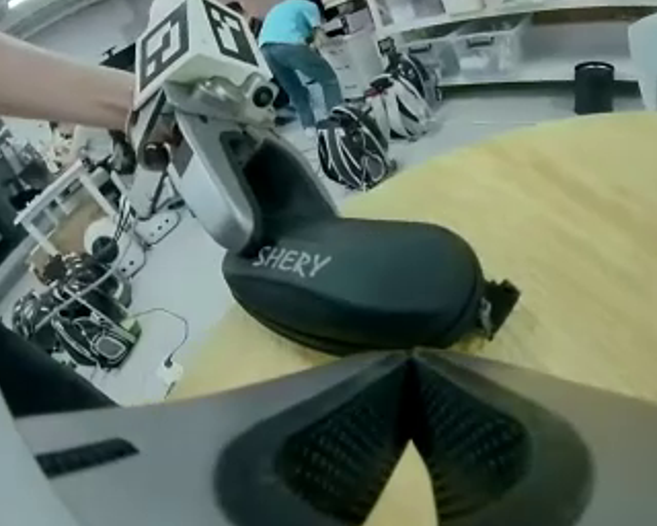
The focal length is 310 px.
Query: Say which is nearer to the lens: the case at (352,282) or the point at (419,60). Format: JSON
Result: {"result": "case at (352,282)"}
